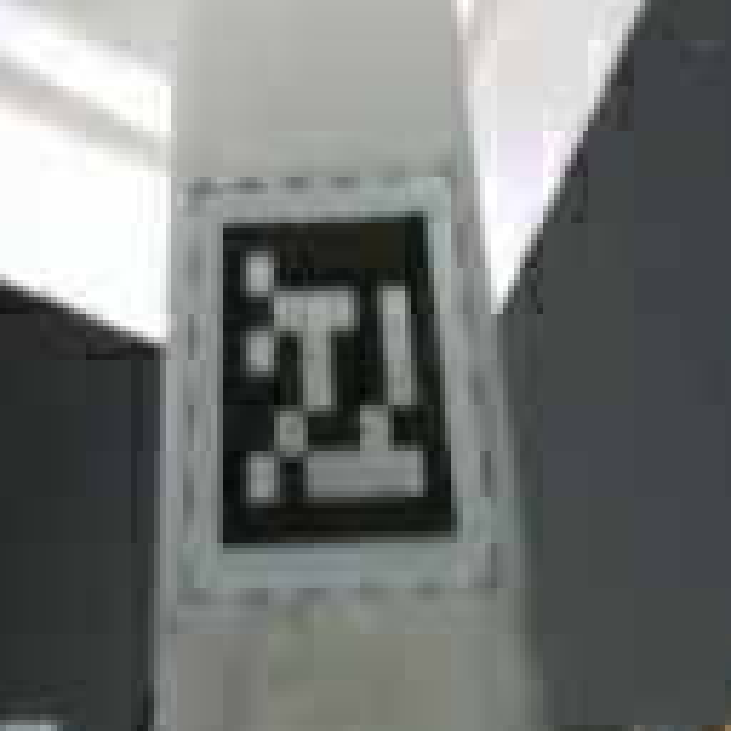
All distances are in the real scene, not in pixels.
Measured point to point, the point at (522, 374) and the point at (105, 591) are eleven centimetres apart.
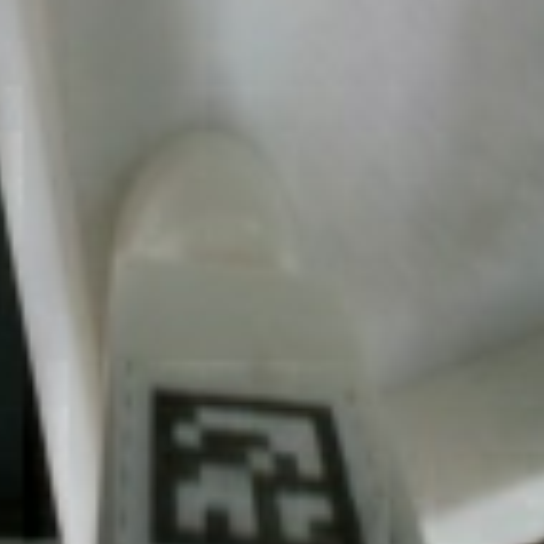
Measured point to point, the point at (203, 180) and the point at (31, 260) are three centimetres apart.
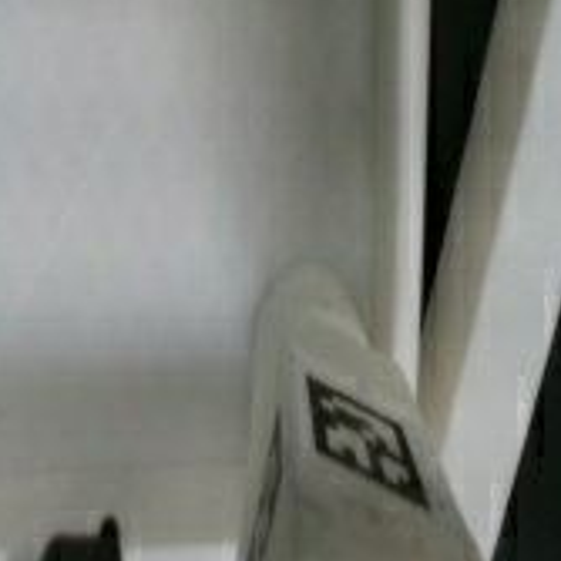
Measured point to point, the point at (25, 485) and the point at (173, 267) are five centimetres apart.
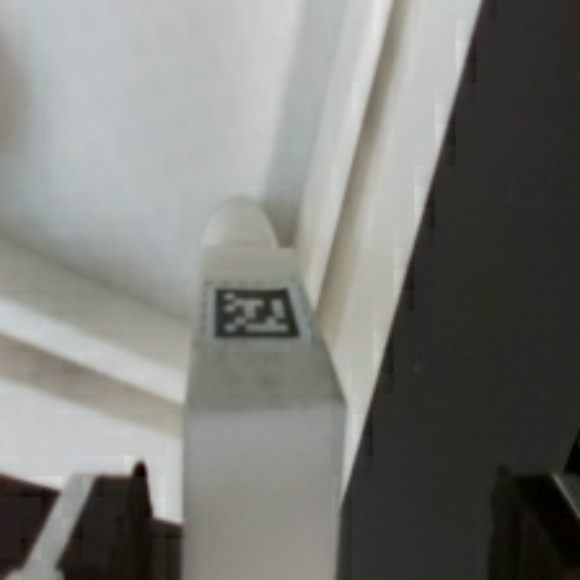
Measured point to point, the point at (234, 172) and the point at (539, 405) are eighteen centimetres apart.
